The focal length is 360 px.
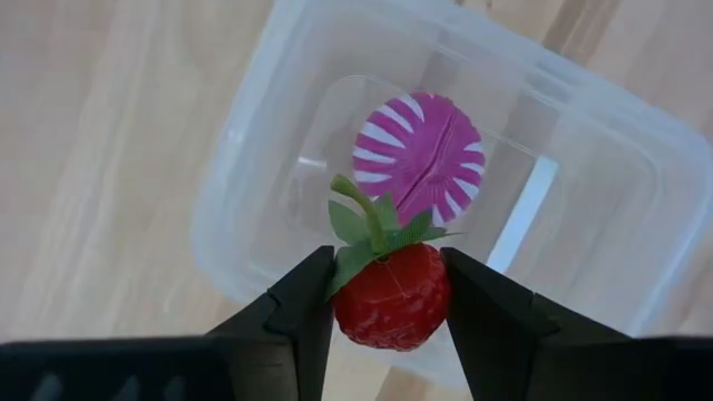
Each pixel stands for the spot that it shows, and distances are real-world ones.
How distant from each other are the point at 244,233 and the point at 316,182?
4.4 cm

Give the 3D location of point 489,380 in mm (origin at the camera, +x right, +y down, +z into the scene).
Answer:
(27, 37, 75)

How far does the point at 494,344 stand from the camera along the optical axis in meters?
0.073

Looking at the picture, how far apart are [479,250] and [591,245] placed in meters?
0.060

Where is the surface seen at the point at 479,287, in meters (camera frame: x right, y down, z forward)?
(0.026, 0.018, 0.079)

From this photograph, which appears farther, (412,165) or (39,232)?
(39,232)

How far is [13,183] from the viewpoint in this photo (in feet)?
0.551

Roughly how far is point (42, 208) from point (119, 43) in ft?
0.284

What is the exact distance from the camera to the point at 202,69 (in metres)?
0.165

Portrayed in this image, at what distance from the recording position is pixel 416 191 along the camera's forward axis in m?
0.129

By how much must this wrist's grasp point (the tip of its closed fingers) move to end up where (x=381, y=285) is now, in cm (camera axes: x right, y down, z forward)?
(-0.5, 0.1, -2.2)

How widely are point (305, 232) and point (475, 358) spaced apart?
0.366ft

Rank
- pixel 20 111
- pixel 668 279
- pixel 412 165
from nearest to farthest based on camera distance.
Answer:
pixel 412 165 < pixel 20 111 < pixel 668 279

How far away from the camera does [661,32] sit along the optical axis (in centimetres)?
17.4

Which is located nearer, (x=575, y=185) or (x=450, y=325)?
(x=450, y=325)

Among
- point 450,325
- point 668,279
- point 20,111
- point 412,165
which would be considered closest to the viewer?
point 450,325

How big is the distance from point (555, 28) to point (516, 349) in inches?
6.55

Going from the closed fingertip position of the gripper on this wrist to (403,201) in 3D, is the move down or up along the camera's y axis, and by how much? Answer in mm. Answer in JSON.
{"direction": "up", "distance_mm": 20}

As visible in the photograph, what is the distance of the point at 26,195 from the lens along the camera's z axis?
0.555ft

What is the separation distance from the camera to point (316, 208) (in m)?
0.177

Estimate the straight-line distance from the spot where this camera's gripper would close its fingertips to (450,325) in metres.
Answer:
0.024

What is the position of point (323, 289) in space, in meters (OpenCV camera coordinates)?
(-0.008, 0.019, 0.082)

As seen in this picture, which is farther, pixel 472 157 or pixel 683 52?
pixel 683 52

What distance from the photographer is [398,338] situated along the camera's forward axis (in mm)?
88

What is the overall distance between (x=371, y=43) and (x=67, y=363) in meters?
0.164

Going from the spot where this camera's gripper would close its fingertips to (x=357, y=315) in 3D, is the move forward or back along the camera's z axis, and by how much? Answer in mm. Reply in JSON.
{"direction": "back", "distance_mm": 21}

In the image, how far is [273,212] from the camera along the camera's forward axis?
0.577ft
